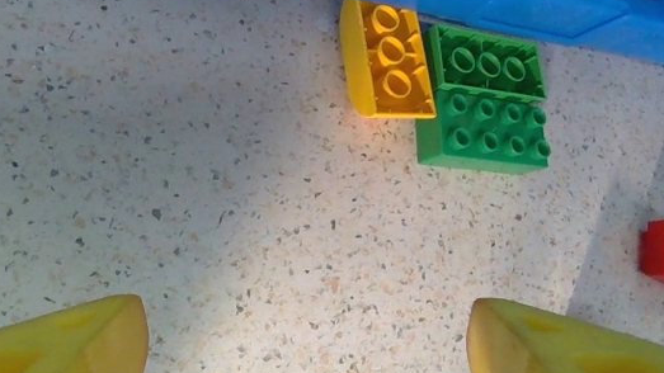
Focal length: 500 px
> Splitting the photo into two halves along a vertical line through the gripper, is the small green brick near (479, 133) found in the left or right part?
right
> After a pan to centre the small green brick near (479, 133) that goes twice as far as needed, on which side of centre does the small green brick near (479, 133) end up, right or left?
left
